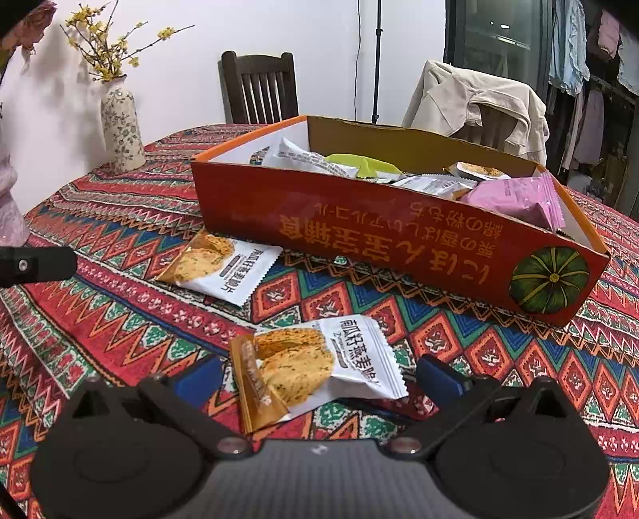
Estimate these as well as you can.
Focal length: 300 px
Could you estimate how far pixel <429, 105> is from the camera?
About 89.2 centimeters.
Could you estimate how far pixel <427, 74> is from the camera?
About 84.7 centimeters.
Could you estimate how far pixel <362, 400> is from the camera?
About 14.2 centimeters.
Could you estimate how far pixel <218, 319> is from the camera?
About 18.2 centimeters.
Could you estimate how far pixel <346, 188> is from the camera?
About 17.8 centimeters.
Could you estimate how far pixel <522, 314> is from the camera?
About 18.2 centimeters.
